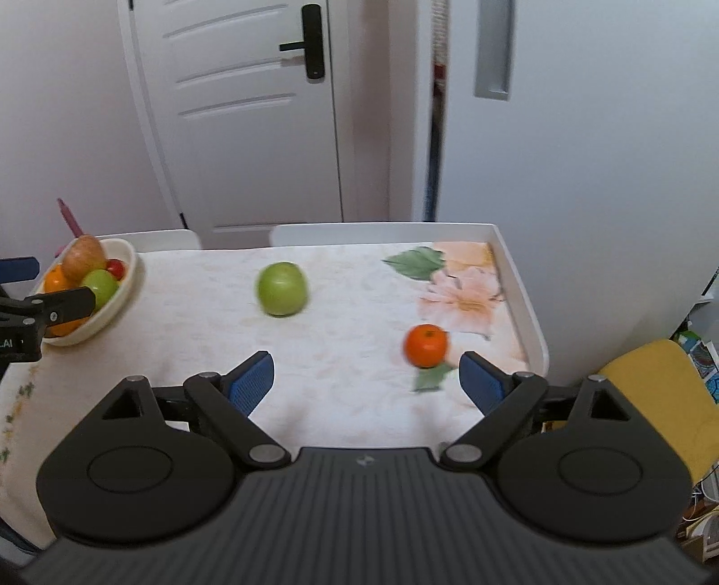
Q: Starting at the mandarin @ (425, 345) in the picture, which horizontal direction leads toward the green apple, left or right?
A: left
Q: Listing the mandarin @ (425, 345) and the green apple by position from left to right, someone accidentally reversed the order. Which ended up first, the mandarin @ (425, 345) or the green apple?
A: the mandarin
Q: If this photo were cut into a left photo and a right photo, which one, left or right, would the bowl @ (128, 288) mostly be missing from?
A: right
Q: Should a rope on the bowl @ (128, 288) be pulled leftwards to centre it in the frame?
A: no
